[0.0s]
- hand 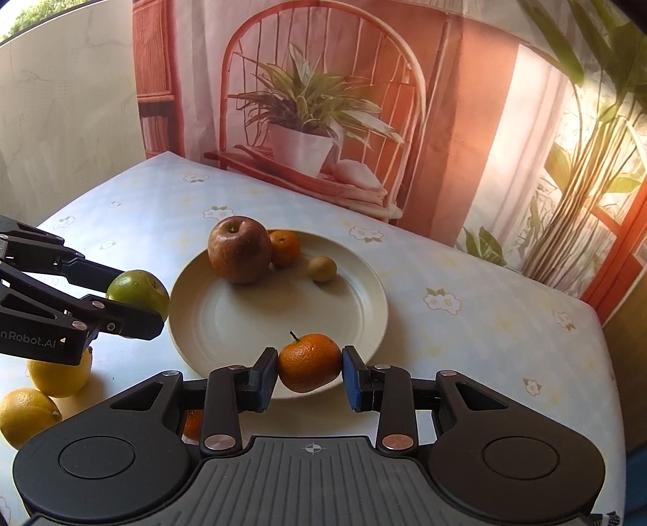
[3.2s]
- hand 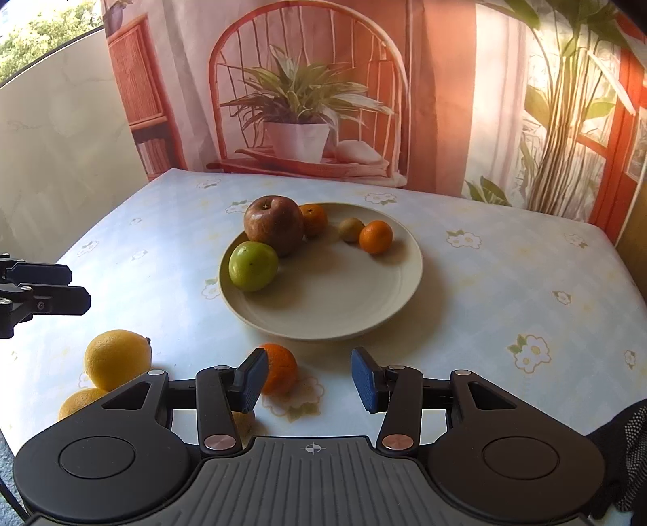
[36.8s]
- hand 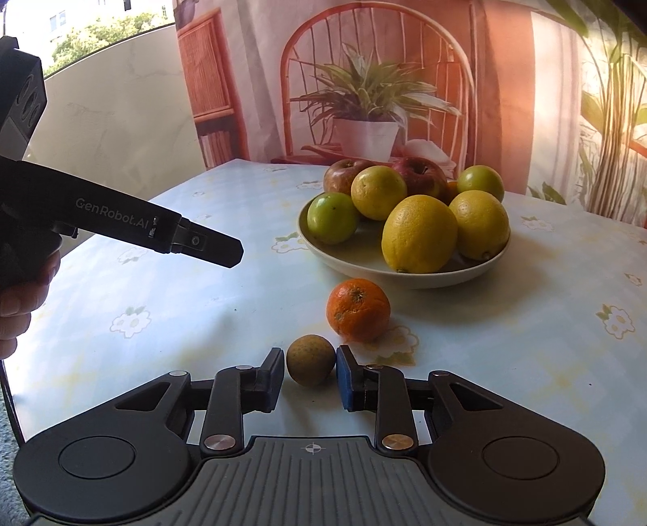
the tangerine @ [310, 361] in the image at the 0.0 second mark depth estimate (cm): 13.6
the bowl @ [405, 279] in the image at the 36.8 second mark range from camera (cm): 18.9
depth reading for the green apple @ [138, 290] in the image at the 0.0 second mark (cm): 16.4
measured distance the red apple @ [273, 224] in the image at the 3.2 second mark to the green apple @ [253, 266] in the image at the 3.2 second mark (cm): 5.0
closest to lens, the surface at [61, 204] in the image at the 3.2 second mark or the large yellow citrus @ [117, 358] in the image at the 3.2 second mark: large yellow citrus @ [117, 358] in the image at the 3.2 second mark
